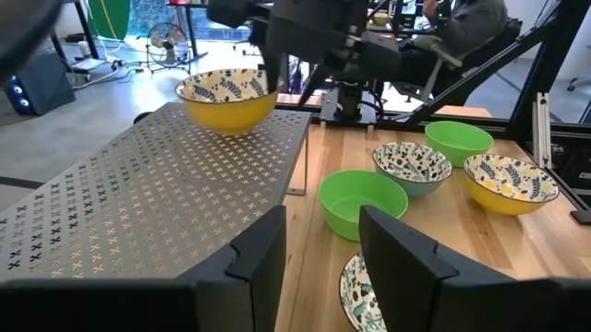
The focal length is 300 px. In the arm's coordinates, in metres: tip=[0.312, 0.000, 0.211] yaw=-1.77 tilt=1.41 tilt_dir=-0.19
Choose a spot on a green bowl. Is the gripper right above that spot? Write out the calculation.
Green bowl: pixel (354, 188)
Where the gripper would land: below the image
Offset right in the image ≈ 0.070 m
Offset up in the image ≈ 0.304 m
Image right, in the arm's axes = (cos(yaw), sin(yaw)) = (cos(-1.77), sin(-1.77)) = (-0.198, -0.980)
Image up, in the arm's axes = (-sin(yaw), cos(yaw)) = (0.980, -0.198)
Move = offset right × image right + offset up × image up = 0.070 × (-0.198, -0.980) + 0.304 × (0.980, -0.198) = (0.284, -0.129) m
Goal = tip + move = (0.312, 0.000) + (0.284, -0.129) = (0.596, -0.129) m
Length of the move = √(0.284² + (-0.129)²) = 0.312 m
Lined up (within 0.02 m)? 0.312 ≥ 0.02, so no
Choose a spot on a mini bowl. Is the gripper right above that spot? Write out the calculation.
Mini bowl: pixel (411, 162)
Where the gripper would land: below the image
Offset right in the image ≈ 0.180 m
Offset up in the image ≈ 0.370 m
Image right, in the arm's axes = (cos(yaw), sin(yaw)) = (cos(-1.77), sin(-1.77)) = (-0.198, -0.980)
Image up, in the arm's axes = (-sin(yaw), cos(yaw)) = (0.980, -0.198)
Move = offset right × image right + offset up × image up = 0.180 × (-0.198, -0.980) + 0.370 × (0.980, -0.198) = (0.327, -0.250) m
Goal = tip + move = (0.312, 0.000) + (0.327, -0.250) = (0.639, -0.250) m
Length of the move = √(0.327² + (-0.250)²) = 0.412 m
Lined up (within 0.02 m)? 0.412 ≥ 0.02, so no
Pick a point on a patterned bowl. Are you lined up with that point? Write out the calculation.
Patterned bowl: pixel (206, 88)
Where the gripper would land: below the image
Offset right in the image ≈ -0.129 m
Offset up in the image ≈ 0.302 m
Image right, in the arm's axes = (cos(yaw), sin(yaw)) = (cos(-1.77), sin(-1.77)) = (-0.198, -0.980)
Image up, in the arm's axes = (-sin(yaw), cos(yaw)) = (0.980, -0.198)
Move = offset right × image right + offset up × image up = -0.129 × (-0.198, -0.980) + 0.302 × (0.980, -0.198) = (0.322, 0.067) m
Goal = tip + move = (0.312, 0.000) + (0.322, 0.067) = (0.634, 0.067) m
Length of the move = √(0.322² + 0.067²) = 0.329 m
Lined up (within 0.02 m)? 0.329 ≥ 0.02, so no
